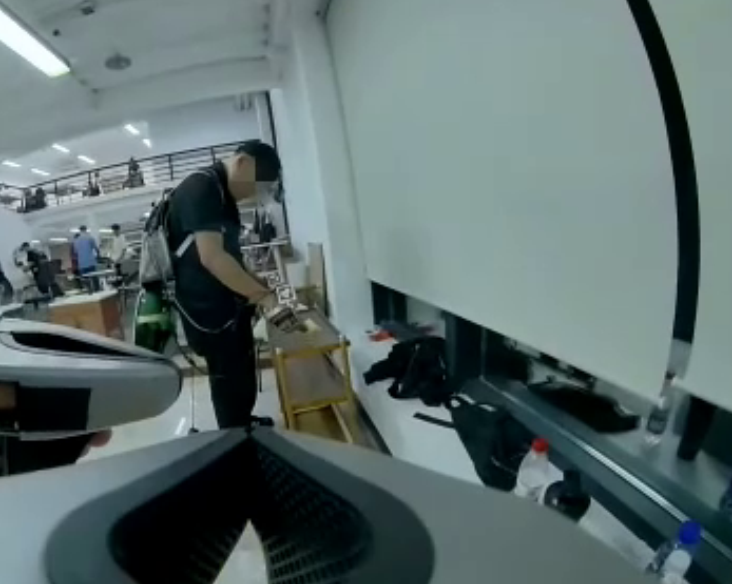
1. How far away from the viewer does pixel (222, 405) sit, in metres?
About 1.323 m
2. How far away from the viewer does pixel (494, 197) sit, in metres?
About 0.900 m
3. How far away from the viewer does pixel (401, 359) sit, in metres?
About 1.525 m
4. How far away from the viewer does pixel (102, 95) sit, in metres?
About 2.167 m
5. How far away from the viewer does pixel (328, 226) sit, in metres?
About 2.061 m
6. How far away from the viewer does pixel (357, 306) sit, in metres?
About 2.197 m
